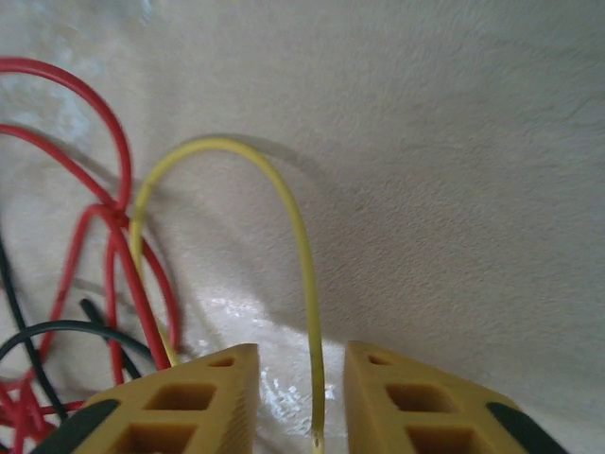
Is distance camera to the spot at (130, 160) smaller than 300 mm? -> yes
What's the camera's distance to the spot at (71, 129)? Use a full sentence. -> Relative to the camera, the spot at (71, 129) sits at a depth of 116 mm.
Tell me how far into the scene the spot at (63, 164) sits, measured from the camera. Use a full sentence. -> The z-distance from the camera to the spot at (63, 164) is 116 mm.
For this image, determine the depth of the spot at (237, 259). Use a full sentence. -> Relative to the camera, the spot at (237, 259) sits at a depth of 108 mm.
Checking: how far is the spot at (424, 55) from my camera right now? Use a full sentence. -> The camera sees the spot at (424, 55) at a depth of 81 mm.
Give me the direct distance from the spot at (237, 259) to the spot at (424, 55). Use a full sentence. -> The distance from the spot at (237, 259) to the spot at (424, 55) is 71 mm.
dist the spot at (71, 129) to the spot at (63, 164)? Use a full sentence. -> A string stretched from the spot at (71, 129) to the spot at (63, 164) would measure 11 mm.
